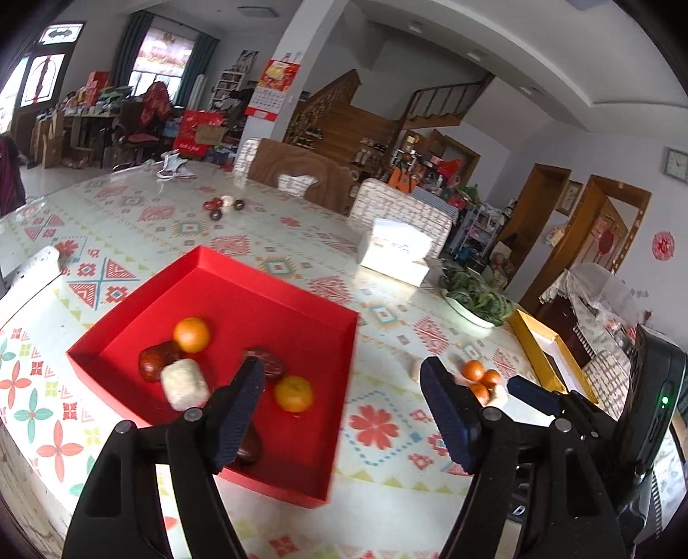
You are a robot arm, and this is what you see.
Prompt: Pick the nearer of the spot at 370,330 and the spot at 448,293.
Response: the spot at 370,330

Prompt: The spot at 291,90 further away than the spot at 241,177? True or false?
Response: true

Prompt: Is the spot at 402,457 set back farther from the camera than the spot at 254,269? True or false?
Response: false

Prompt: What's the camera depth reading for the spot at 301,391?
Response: 20.9 centimeters

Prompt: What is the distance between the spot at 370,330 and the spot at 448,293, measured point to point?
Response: 26.0 centimeters

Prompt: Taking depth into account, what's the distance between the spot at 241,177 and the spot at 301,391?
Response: 75.7 centimeters

